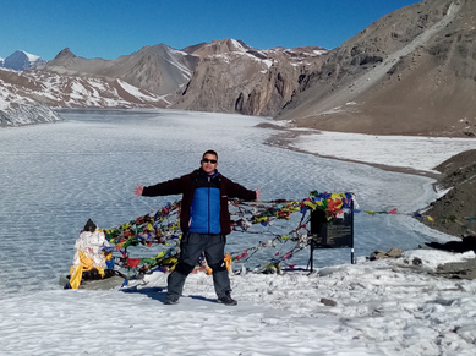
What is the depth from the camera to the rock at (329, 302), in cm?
536.3
